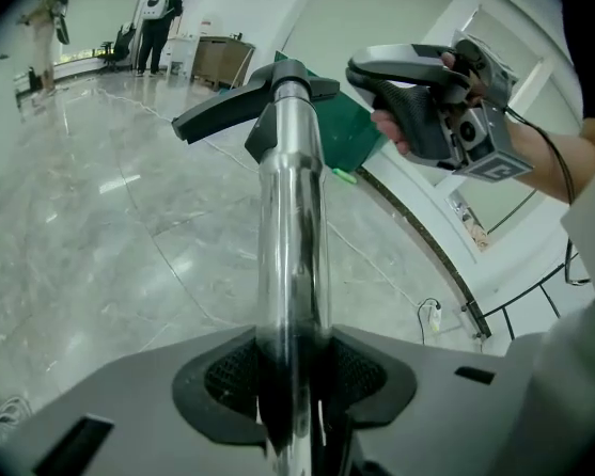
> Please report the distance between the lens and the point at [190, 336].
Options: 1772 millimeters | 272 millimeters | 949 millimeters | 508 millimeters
272 millimeters
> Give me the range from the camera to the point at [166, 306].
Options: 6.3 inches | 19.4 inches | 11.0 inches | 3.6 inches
11.0 inches
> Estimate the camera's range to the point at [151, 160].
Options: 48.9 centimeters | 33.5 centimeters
48.9 centimeters
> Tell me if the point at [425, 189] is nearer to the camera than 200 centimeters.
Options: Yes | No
Yes
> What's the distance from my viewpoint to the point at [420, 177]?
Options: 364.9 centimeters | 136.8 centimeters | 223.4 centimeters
136.8 centimeters
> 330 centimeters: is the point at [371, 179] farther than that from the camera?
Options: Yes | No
No
